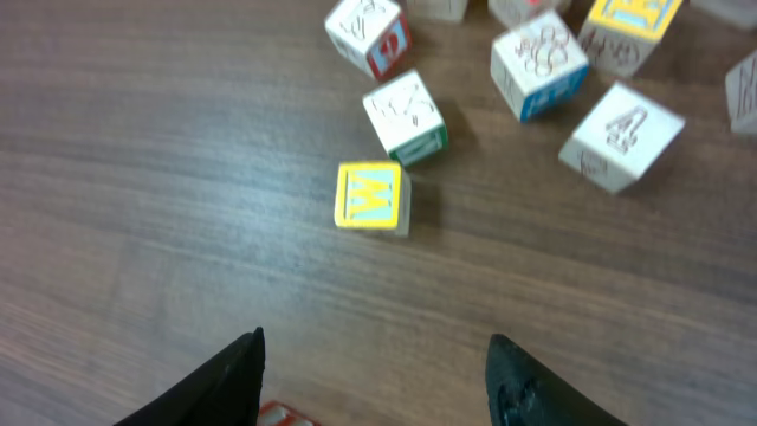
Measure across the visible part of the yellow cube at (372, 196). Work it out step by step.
Real span ~ 3.1 cm
Opposite edges: (371, 230), (374, 162)
Span in pixels = sqrt((374 - 371)**2 + (230 - 162)**2) = 68 px
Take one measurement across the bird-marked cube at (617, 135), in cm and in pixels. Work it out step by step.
Real span ~ 3.0 cm
Opposite edges: (591, 113), (651, 165)
Span in pixels = sqrt((651 - 591)**2 + (165 - 113)**2) = 79 px
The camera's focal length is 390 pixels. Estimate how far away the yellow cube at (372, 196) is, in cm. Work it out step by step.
Depth = focal length * real span / span in pixels = 390 * 3.1 / 68 = 17.8 cm
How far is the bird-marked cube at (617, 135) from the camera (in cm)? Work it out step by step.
Depth = focal length * real span / span in pixels = 390 * 3.0 / 79 = 14.8 cm
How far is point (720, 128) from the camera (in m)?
0.172
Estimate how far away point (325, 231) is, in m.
0.210
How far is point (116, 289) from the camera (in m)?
0.238
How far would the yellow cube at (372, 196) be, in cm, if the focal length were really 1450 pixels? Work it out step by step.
Depth = focal length * real span / span in pixels = 1450 * 3.1 / 68 = 66.1 cm
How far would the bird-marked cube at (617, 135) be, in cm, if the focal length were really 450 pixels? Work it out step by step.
Depth = focal length * real span / span in pixels = 450 * 3.0 / 79 = 17.1 cm
